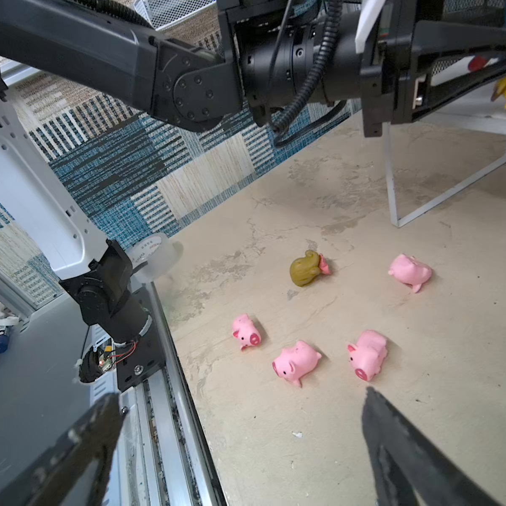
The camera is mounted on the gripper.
how far in front of the tool tip is the pink pig @ x=298, y=359, along the approach
Reply in plain English.
The pink pig @ x=298, y=359: 6 inches.

You're trying to reach the pink pig @ x=298, y=359. Move left or right? Reply in plain English.
The answer is right.

